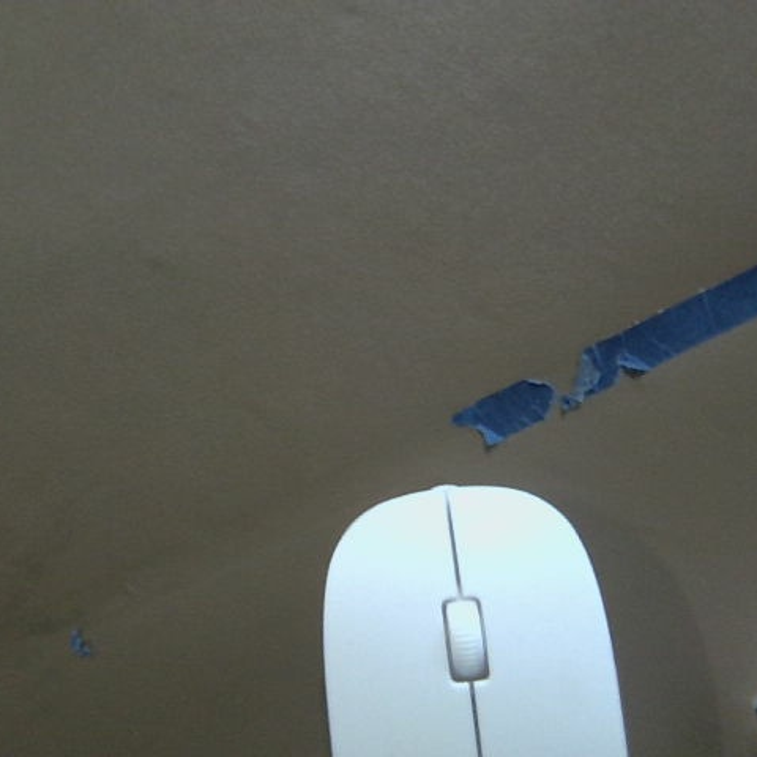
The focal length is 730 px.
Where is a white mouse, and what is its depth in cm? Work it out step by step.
Pixel: (467, 642)
Endpoints: (324, 621), (606, 621)
Span in pixels = 606 − 324 = 282 px
Physical span ≈ 5.4 cm
Distance = focal length × physical span ÷ span in pixels = 730 × 5.4 ÷ 282 = 14.0 cm
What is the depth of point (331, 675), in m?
0.14
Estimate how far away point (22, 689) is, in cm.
16.8
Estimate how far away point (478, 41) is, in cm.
15.2
